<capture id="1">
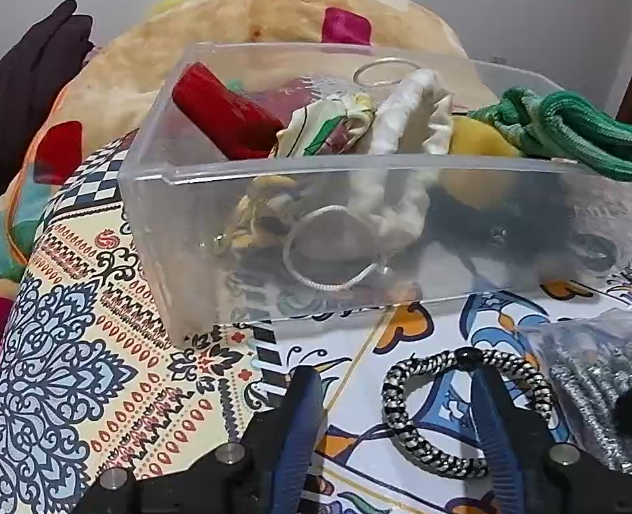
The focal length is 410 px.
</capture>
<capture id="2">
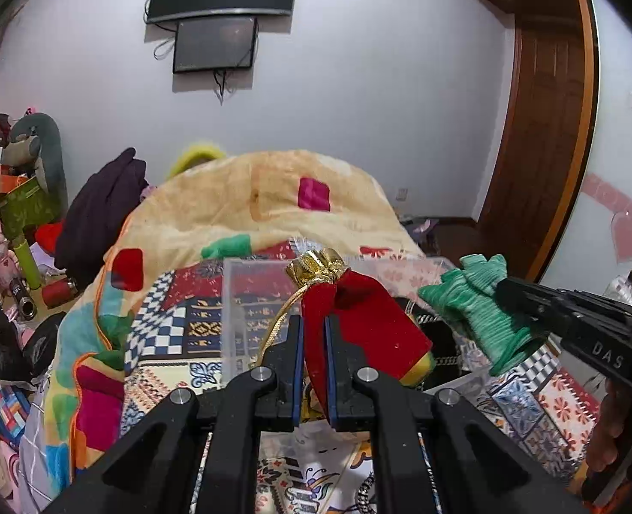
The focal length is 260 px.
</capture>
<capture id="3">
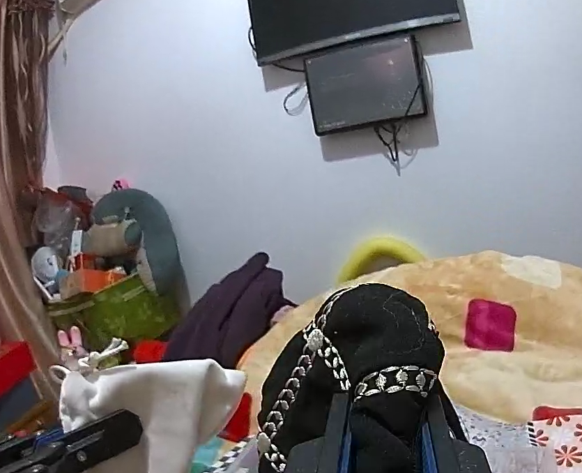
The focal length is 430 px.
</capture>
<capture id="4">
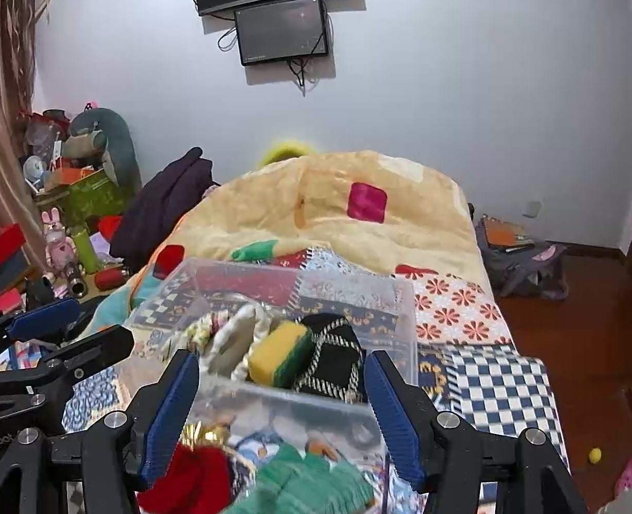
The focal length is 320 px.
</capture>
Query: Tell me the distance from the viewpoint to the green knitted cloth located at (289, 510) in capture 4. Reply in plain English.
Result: 14.9 cm, roughly.
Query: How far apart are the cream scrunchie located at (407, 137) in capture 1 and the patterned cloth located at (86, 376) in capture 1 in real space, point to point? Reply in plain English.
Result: Just about 16.5 cm.
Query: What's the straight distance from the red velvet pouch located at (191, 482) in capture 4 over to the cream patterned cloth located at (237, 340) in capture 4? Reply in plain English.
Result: Looks like 12.6 cm.
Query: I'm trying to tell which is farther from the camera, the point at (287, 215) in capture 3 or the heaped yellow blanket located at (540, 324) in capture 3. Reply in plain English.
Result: The point at (287, 215) in capture 3 is further.
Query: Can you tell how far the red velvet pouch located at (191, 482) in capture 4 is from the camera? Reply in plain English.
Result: 17.7 cm.
